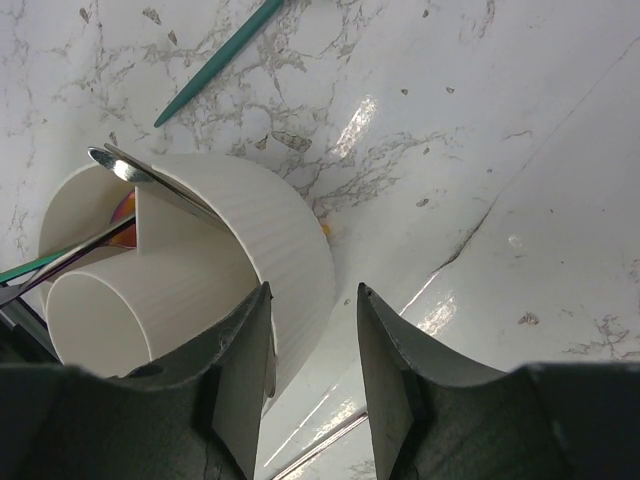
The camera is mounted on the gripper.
the silver utensil near (18, 290) distance along gripper axis	1 inch
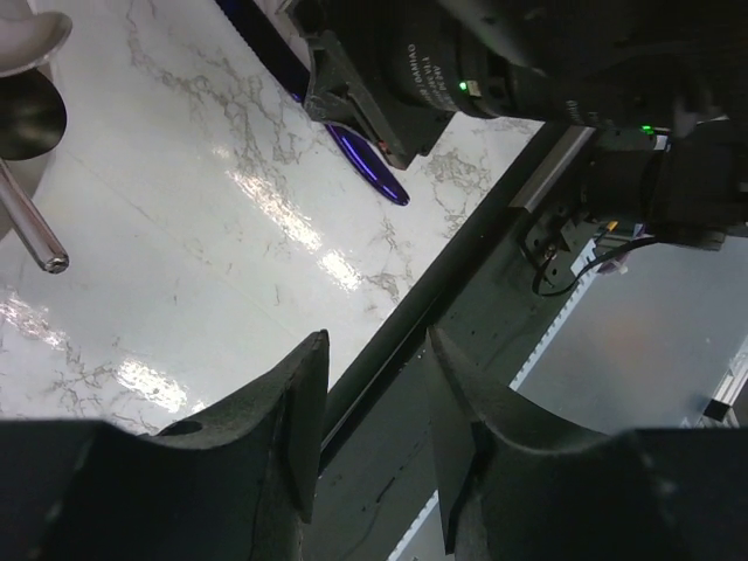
the silver spoon near (29, 41) distance along gripper axis	2 inches
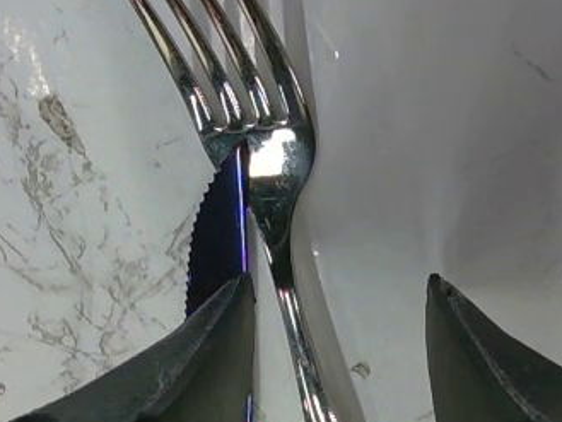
the silver fork near (272, 125) distance along gripper axis	1 inch
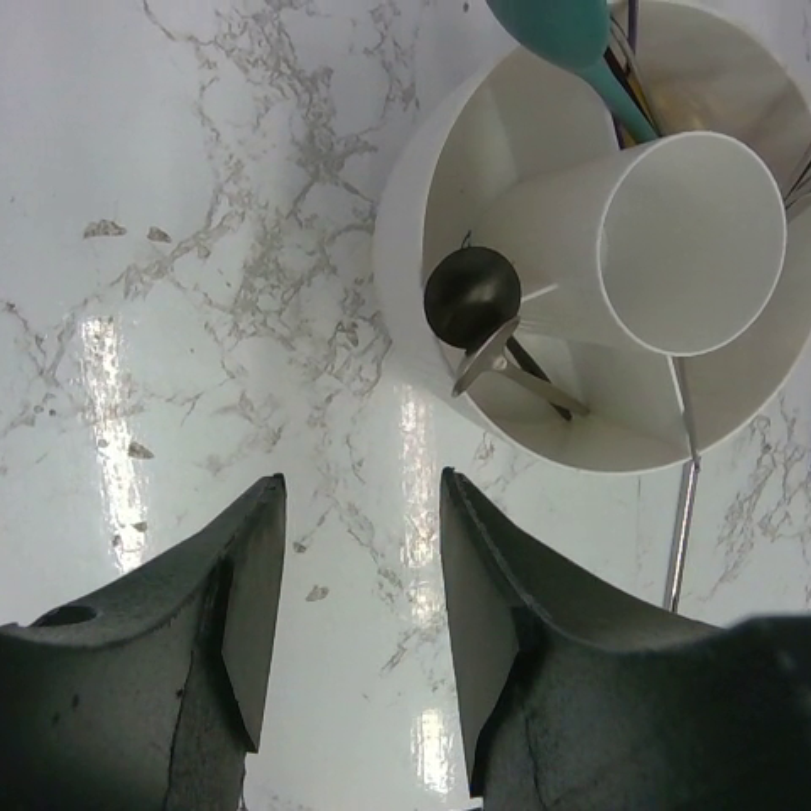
the teal spoon near (566, 32) distance along gripper axis	3 inches
